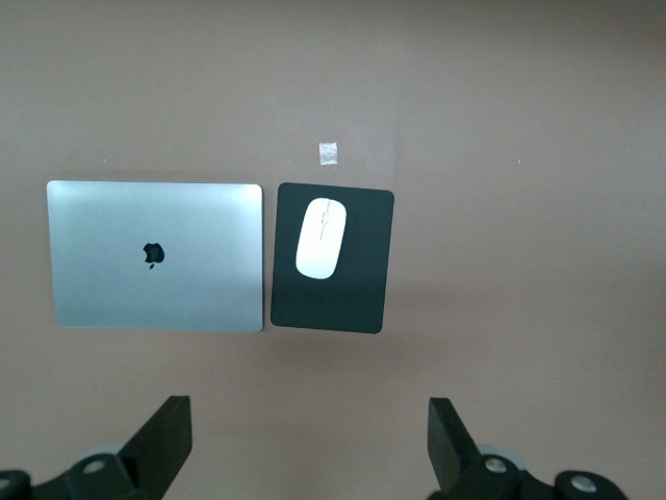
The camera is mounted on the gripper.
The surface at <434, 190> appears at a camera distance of 0.562 metres.
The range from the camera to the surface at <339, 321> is 0.589 metres.
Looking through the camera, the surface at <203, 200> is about 0.559 metres away.
